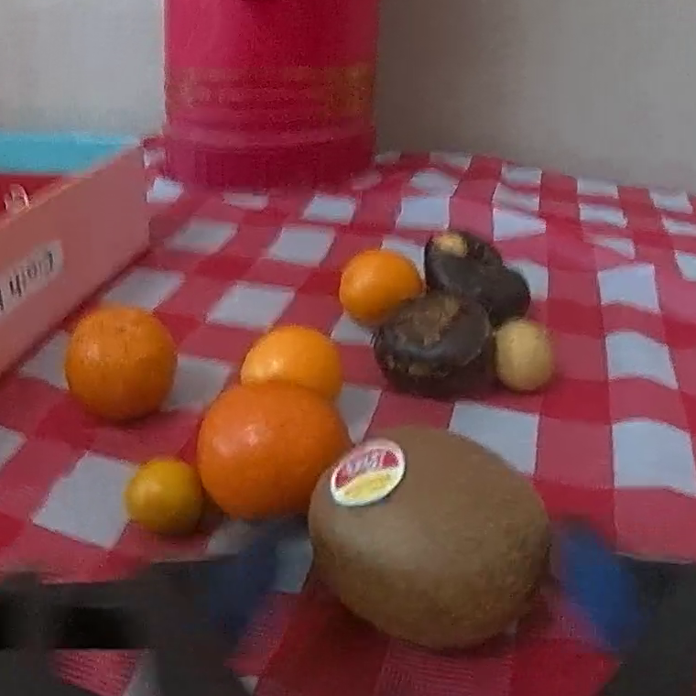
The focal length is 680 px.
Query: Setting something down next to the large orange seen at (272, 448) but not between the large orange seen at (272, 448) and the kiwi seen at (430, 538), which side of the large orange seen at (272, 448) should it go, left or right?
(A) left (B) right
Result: (A)
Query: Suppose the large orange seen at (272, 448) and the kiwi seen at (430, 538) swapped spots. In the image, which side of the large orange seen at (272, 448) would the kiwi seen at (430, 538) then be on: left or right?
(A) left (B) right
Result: (A)
